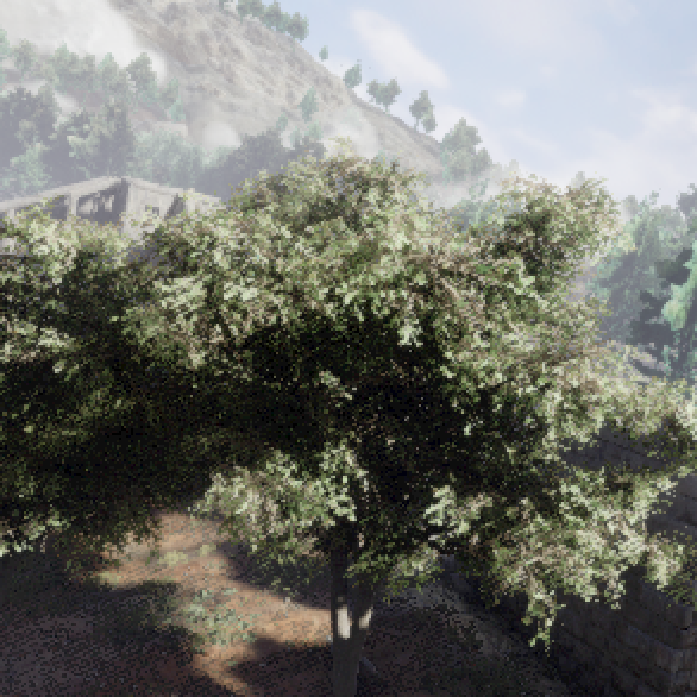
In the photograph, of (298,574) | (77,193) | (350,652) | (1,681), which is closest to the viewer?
(350,652)

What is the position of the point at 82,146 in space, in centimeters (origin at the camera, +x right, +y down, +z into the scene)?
(-2570, -1934, 7722)

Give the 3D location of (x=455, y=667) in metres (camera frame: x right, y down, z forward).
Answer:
(1.96, 5.82, 13.39)

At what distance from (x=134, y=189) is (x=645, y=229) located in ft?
97.9

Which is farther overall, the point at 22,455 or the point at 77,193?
the point at 77,193

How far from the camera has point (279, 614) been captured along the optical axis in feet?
49.0

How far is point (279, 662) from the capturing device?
1341 centimetres

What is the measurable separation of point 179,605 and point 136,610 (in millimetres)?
1295

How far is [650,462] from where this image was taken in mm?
13156

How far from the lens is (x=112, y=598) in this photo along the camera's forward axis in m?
16.3

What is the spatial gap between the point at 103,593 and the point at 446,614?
7.51m

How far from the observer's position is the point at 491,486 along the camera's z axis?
9.57m

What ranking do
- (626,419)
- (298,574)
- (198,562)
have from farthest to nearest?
(198,562) > (298,574) > (626,419)

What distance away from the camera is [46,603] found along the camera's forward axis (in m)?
15.8

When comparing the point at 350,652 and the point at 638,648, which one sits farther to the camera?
the point at 638,648

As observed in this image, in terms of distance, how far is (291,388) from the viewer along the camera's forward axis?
9359 millimetres

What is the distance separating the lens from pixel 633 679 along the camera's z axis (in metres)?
12.8

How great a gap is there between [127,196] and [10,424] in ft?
96.0

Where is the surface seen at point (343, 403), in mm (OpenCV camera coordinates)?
(-40, 690, 9167)

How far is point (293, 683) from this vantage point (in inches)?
495

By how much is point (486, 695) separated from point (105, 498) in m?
7.16

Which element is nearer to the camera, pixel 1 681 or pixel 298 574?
pixel 1 681

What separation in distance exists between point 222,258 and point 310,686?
24.5ft
